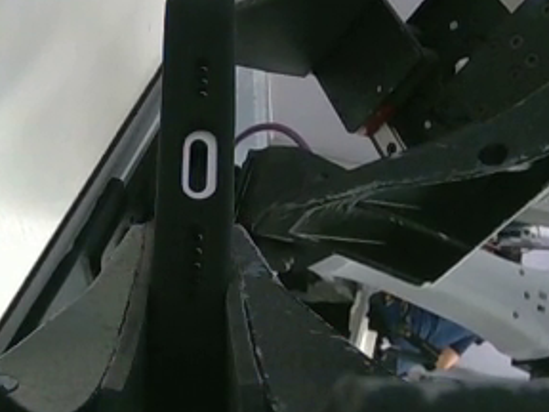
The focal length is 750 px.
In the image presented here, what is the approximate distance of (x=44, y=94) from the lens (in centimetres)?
39.8

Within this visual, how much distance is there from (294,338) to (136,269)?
0.03m

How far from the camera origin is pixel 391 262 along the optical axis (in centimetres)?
28.5

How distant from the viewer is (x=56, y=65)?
40.2 cm

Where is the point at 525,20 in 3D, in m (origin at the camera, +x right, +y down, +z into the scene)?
(0.090, -0.068, 0.277)

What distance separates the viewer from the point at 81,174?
18.29 inches

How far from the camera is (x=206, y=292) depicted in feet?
0.36

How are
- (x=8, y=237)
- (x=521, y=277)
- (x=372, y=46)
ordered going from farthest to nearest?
(x=521, y=277) → (x=8, y=237) → (x=372, y=46)

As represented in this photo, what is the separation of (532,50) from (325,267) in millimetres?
281

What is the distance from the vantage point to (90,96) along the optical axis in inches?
17.75

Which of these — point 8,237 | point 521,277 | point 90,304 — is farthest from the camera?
point 521,277

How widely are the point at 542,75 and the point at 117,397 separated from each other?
0.24 metres

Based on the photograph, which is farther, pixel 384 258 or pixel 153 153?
pixel 153 153

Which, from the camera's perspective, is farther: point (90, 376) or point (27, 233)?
point (27, 233)

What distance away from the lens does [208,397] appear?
10.9 cm

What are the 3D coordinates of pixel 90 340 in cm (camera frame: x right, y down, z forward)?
(-2.2, 1.6, 8.7)

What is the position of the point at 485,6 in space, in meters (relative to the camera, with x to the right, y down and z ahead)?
(0.082, -0.078, 0.296)

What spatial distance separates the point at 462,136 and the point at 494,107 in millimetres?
44

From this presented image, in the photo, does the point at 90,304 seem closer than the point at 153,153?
Yes

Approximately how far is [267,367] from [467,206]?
19.9 cm

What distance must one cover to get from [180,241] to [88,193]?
383 mm

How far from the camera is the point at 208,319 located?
110mm

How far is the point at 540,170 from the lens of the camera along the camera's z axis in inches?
9.94
